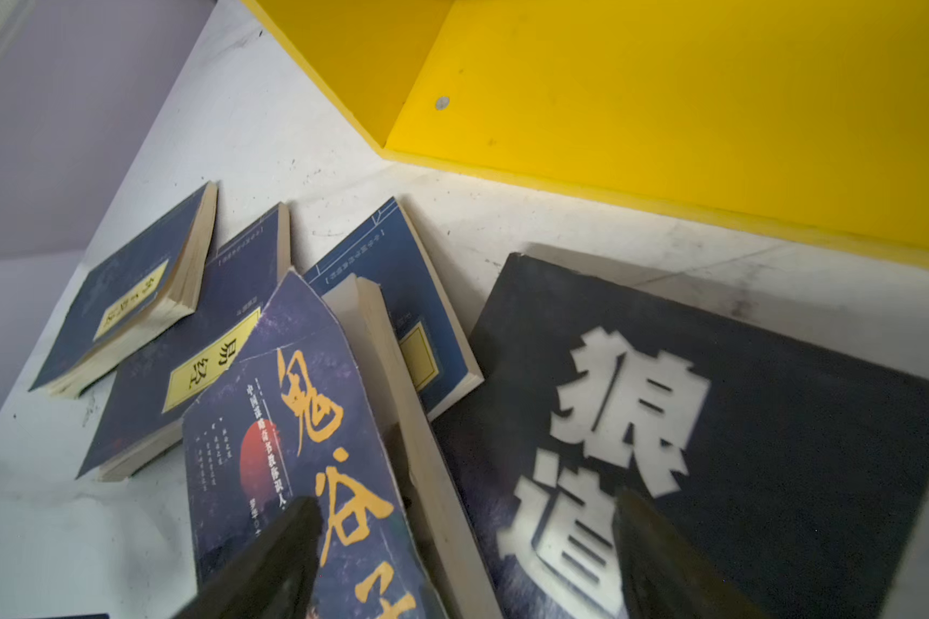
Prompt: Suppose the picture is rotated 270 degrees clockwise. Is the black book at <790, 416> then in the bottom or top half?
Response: top

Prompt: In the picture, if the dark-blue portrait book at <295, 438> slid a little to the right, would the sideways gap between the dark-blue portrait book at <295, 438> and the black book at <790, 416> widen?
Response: no

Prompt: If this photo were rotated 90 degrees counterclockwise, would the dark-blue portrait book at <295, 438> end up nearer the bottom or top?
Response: bottom

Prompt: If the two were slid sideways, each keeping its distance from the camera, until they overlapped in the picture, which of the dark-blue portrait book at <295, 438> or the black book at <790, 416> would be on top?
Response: the black book

